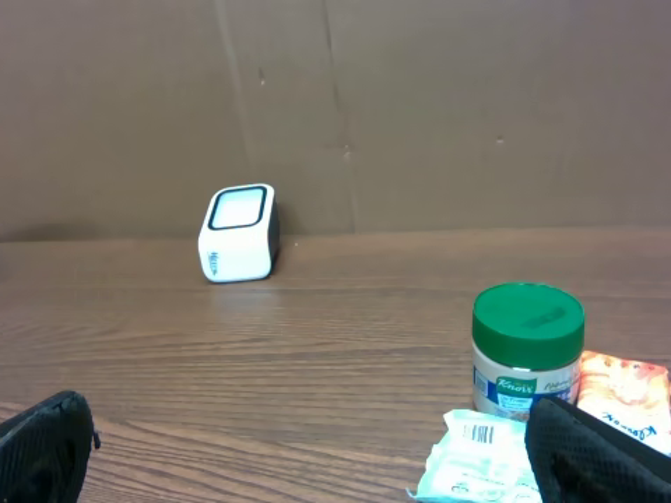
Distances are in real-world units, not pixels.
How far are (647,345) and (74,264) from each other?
743 mm

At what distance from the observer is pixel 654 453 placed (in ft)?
0.231

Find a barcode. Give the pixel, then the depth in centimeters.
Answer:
[481,433], 28.9 centimeters

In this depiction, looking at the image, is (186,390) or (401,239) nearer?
(186,390)

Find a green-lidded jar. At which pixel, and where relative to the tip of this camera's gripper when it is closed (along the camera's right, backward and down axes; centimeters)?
(527, 348), offset (11.7, -17.6, 2.2)

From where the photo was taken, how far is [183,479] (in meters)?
0.309

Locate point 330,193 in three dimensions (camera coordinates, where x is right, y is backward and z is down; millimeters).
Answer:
(-8, -645, -82)

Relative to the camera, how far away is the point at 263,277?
567 millimetres

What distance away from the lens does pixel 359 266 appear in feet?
1.837

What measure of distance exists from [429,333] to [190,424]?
8.71 inches

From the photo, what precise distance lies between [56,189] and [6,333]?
35.5 cm

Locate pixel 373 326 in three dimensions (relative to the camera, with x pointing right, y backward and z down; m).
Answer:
(0.037, -0.442, 0.072)

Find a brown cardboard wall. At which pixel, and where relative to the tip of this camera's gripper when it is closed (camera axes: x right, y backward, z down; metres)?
(429, 97), offset (0.118, -0.457, -0.221)

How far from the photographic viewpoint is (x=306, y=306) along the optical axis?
49.2 centimetres

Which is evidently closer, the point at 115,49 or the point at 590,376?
the point at 590,376

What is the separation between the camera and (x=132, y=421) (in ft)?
1.202

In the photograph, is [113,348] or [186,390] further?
[113,348]

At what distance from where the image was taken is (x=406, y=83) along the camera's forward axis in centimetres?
55.1

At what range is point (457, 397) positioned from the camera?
13.62 inches

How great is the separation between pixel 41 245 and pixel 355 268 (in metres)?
0.629
